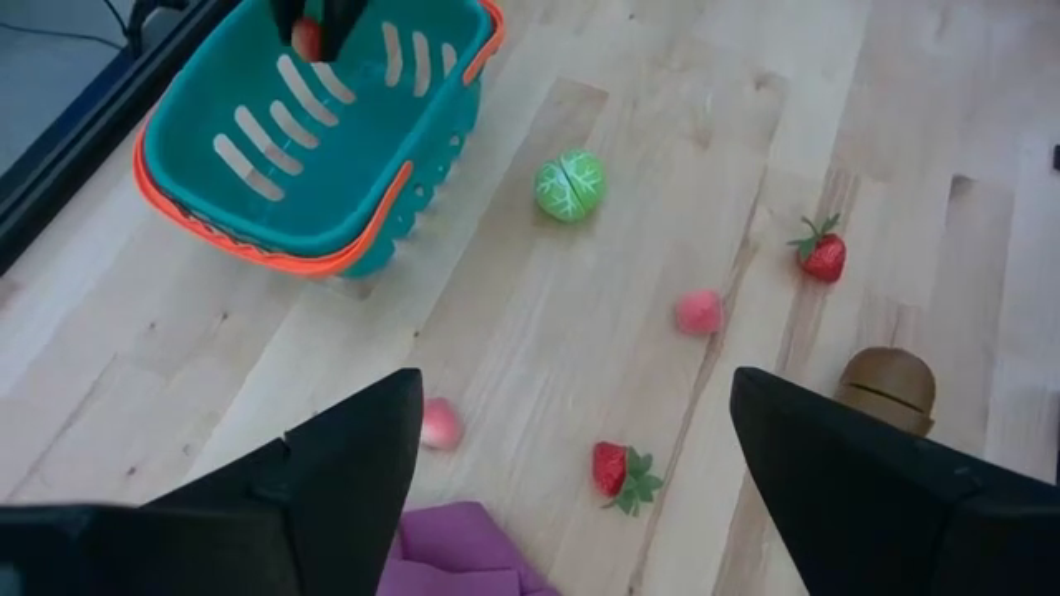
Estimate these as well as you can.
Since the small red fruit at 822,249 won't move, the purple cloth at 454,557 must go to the right in the image to meet it.
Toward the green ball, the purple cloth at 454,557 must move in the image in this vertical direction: up.
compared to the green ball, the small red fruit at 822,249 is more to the right in this shot.
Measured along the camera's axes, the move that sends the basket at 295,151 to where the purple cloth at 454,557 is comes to 144 mm to the right, 267 mm down and 118 mm back.
